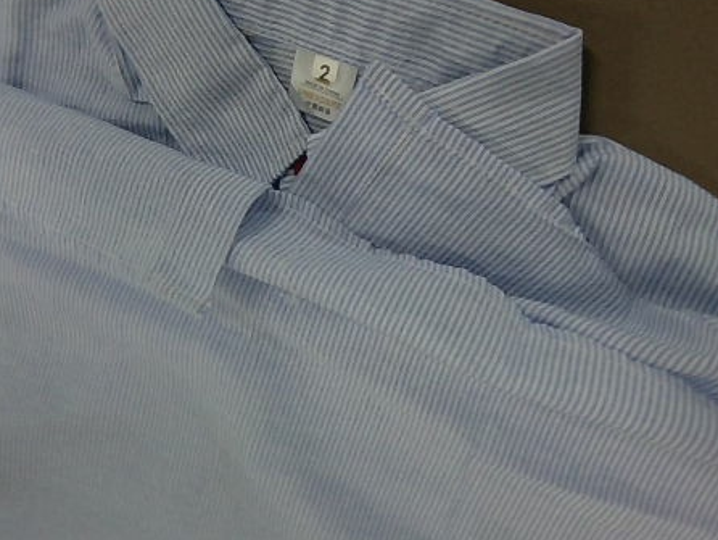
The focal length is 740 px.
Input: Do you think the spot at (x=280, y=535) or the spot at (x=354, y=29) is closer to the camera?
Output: The spot at (x=354, y=29) is in front.
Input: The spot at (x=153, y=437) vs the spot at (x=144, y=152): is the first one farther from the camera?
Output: Yes.
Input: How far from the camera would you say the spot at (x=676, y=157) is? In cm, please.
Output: Close to 25.5 cm.
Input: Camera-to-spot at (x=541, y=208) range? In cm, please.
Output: It's 26.0 cm away.
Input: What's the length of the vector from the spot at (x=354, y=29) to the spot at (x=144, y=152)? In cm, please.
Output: About 9.4 cm apart.
